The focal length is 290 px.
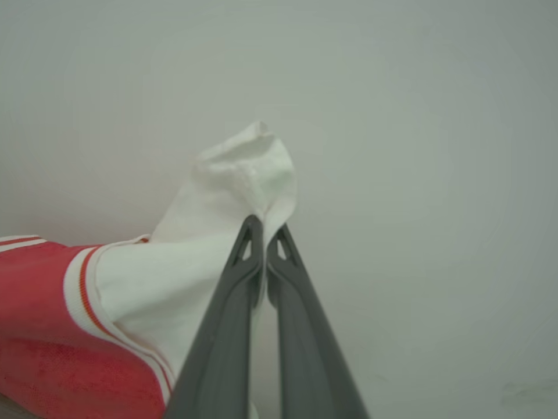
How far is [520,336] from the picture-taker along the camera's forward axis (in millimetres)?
351

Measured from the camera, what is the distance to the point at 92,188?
0.297 meters

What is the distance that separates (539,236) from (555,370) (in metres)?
0.222

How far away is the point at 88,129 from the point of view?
0.273m

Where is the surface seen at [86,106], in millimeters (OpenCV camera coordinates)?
(-191, -103, 264)

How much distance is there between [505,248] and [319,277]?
0.641 ft

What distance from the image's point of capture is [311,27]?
23.4 centimetres

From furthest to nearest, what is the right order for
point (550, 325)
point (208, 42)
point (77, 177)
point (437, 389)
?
1. point (437, 389)
2. point (550, 325)
3. point (77, 177)
4. point (208, 42)

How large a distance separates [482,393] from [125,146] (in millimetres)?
553

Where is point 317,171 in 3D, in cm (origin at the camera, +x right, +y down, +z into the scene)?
(3.7, -3.7, 28.0)

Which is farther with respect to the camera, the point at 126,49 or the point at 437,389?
the point at 437,389

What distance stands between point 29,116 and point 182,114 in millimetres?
167

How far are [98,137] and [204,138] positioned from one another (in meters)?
0.112

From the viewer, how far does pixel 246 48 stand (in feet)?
0.793

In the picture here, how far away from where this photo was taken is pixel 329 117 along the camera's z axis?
10.26 inches

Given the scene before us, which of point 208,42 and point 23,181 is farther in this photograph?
point 23,181

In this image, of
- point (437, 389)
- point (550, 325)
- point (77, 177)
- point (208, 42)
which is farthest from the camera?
point (437, 389)

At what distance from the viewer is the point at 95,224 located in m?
0.314

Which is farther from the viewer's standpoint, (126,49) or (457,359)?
(457,359)

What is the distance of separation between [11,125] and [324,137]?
0.327 meters

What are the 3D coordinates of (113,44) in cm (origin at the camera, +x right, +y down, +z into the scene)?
(-15.2, -15.1, 24.3)

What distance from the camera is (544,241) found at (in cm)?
29.9

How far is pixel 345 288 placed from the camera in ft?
1.093
